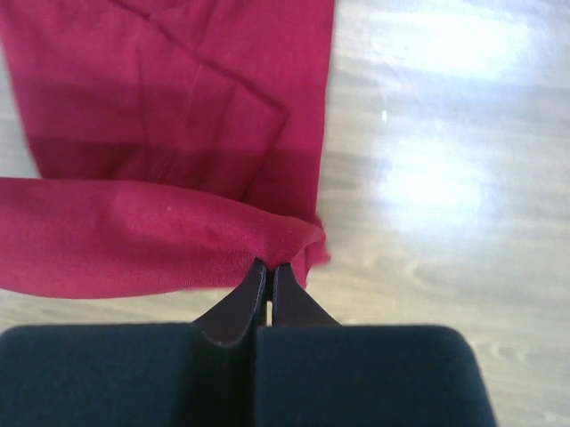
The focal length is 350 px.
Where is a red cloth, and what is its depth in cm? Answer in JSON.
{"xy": [173, 113], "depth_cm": 25.4}
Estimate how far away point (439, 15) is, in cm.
20.7
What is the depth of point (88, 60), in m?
0.247
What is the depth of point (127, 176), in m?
0.275
